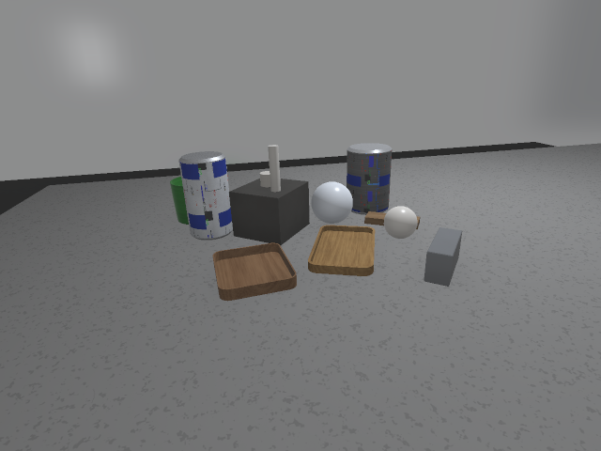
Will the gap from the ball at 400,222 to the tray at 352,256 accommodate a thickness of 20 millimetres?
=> no
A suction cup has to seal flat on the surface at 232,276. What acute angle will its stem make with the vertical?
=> 0 deg
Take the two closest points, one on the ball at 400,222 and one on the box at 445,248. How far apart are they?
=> 44 millimetres
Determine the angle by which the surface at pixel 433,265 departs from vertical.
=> 0 deg
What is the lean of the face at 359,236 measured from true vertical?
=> 88 deg
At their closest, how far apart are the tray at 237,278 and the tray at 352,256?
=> 23 millimetres
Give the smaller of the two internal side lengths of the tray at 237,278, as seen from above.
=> 86 millimetres
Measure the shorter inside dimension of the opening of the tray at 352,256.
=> 74 millimetres
